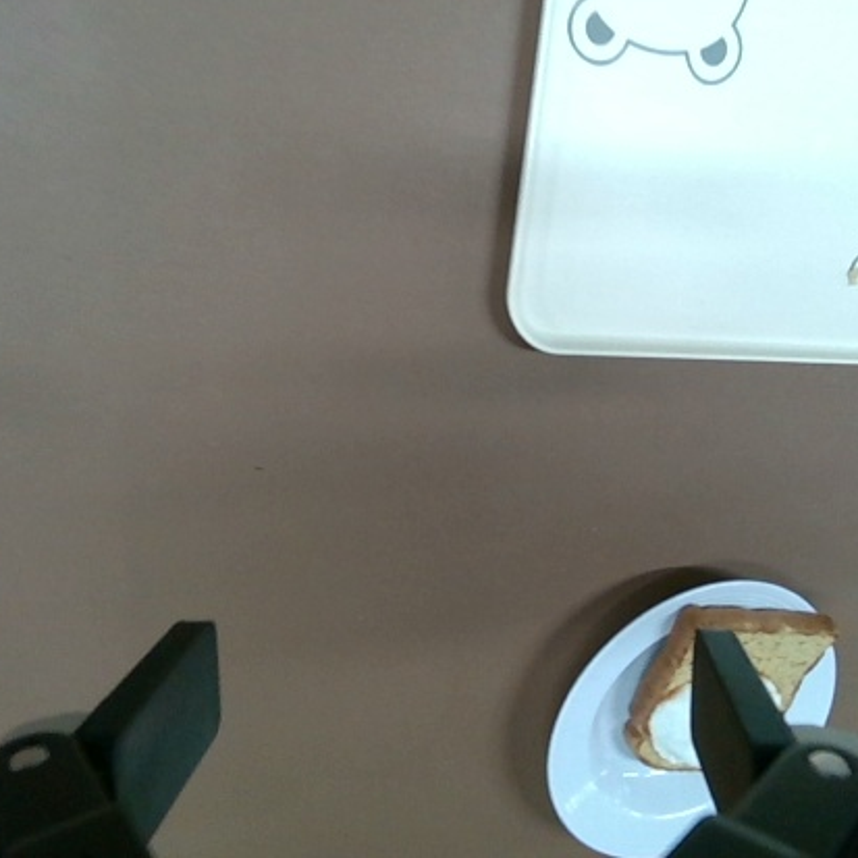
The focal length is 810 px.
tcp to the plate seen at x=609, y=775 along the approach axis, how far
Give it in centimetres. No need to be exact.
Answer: Roughly 36 centimetres.
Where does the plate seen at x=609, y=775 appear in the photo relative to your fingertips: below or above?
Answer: The plate seen at x=609, y=775 appears below the fingertips in the photo.
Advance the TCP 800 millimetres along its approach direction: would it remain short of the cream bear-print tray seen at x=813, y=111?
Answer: nope
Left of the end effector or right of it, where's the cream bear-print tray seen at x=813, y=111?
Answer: Right, no doubt.
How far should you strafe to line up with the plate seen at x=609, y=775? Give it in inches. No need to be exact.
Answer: 3 inches to the right, roughly.
